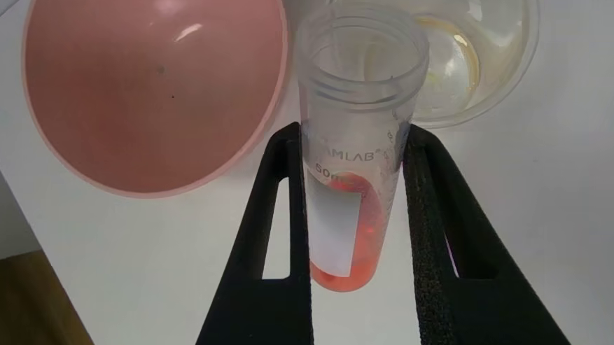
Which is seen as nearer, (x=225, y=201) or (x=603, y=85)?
(x=603, y=85)

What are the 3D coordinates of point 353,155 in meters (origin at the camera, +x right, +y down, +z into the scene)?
(0.011, -0.004, 0.110)

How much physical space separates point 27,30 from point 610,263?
0.349 metres

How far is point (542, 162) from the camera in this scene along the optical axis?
261mm

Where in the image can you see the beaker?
(468,41)

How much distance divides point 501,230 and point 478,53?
0.107 meters

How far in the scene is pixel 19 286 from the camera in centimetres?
126.5

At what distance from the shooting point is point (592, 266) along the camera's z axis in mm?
255

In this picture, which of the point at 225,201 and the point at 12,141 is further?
the point at 12,141

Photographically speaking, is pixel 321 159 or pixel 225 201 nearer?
pixel 321 159

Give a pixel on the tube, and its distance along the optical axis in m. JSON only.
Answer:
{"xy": [355, 138], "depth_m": 0.106}

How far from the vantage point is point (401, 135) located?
0.363ft

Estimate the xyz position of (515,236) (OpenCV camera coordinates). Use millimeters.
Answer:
(123, 37, 265)

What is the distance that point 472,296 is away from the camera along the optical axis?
7.5 centimetres

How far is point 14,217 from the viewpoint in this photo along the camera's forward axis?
680mm

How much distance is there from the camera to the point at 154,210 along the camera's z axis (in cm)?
31.9

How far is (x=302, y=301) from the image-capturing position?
77 mm

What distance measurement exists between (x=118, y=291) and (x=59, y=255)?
5.4 centimetres

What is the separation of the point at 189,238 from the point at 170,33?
0.453ft
